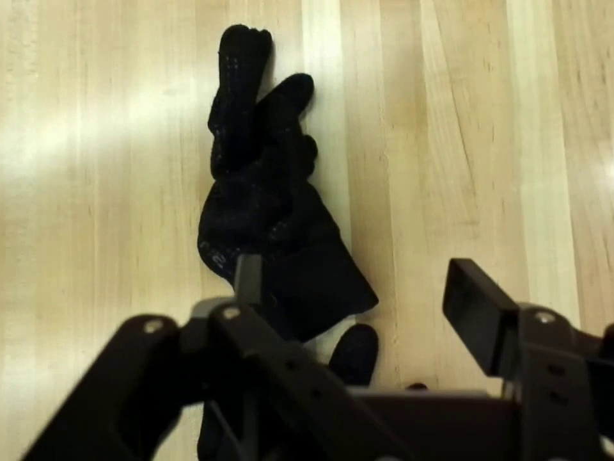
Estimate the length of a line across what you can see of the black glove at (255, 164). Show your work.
Real size ~ 19.7 cm
Endpoints: (220, 46), (307, 339)
Apparent size = sqrt((307 - 220)**2 + (339 - 46)**2) = 306 px
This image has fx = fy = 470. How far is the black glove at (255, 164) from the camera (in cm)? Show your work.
Depth = focal length * real size / apparent size = 470 * 19.7 / 306 = 30.3 cm
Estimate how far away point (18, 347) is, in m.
0.356
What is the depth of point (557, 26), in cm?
29.7
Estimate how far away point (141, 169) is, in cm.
34.6
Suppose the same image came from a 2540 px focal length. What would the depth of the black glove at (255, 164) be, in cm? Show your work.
Depth = focal length * real size / apparent size = 2540 * 19.7 / 306 = 163.5 cm
